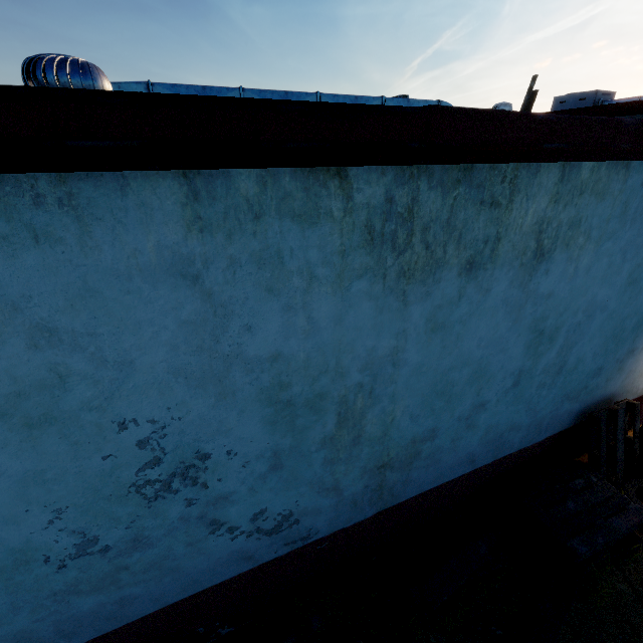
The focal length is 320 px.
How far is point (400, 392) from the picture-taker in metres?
2.61

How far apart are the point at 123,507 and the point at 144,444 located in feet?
1.67

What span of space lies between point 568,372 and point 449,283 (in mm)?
2383

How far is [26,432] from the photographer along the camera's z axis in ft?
5.29

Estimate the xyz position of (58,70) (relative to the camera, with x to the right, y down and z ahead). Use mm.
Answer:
(-2013, -1920, 2463)

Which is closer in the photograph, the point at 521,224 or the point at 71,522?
the point at 71,522

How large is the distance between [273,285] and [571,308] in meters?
2.95

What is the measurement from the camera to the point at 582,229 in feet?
8.67

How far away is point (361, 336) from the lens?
220 centimetres

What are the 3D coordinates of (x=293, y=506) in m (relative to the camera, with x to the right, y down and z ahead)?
(-0.23, 1.55, 2.69)

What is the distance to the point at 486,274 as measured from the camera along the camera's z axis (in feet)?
7.97

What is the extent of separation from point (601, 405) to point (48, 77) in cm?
687

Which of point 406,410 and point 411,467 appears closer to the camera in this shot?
point 406,410

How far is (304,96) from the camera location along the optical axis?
4176 mm

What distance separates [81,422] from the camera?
1.70 metres

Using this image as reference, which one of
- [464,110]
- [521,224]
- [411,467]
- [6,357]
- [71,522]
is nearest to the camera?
[6,357]

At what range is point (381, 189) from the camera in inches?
71.2

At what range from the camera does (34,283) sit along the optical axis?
4.50 ft

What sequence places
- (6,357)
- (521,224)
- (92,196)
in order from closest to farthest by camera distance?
(92,196), (6,357), (521,224)

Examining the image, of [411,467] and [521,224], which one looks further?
[411,467]

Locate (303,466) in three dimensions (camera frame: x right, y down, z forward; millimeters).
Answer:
(-138, 1142, 2529)

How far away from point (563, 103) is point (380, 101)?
434 inches

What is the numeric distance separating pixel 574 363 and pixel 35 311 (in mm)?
4612
